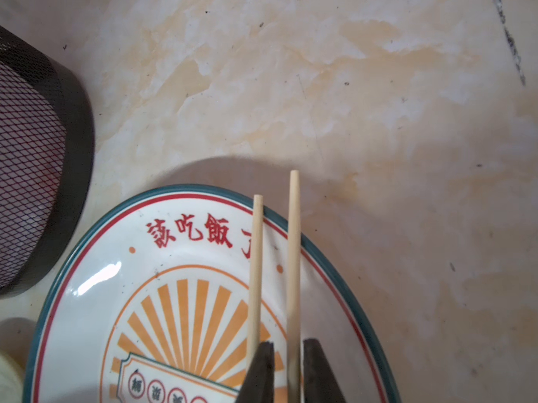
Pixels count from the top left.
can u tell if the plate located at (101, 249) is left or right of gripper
The answer is left.
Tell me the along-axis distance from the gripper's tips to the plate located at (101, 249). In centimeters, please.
Roughly 6.1 centimeters ahead of the tips.
